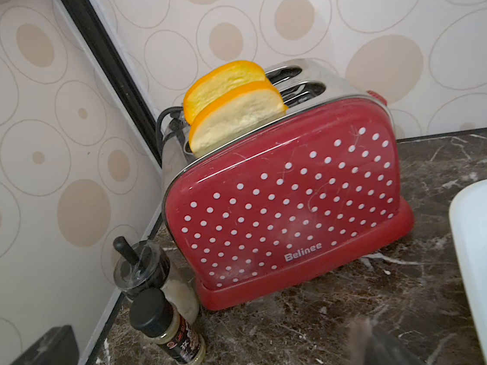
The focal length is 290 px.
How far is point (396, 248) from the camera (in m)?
0.347
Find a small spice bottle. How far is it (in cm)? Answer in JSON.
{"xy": [155, 319], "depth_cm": 28.1}
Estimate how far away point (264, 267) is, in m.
0.336
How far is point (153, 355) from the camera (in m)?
0.369
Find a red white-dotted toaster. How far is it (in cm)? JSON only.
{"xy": [288, 203], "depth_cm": 28.9}
